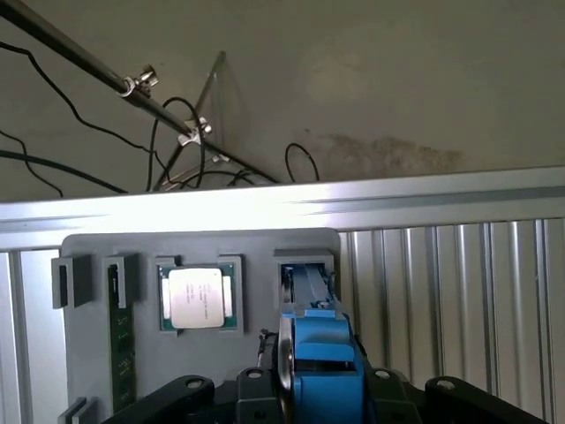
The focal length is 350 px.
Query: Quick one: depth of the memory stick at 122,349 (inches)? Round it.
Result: About 10 in from the camera.
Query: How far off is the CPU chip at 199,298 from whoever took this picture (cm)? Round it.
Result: About 24 cm.
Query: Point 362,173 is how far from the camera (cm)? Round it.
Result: About 110 cm.
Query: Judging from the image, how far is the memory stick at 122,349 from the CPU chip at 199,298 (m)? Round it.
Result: approx 0.07 m
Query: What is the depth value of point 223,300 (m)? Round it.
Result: About 0.24 m from the camera.
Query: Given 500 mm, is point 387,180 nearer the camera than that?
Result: Yep
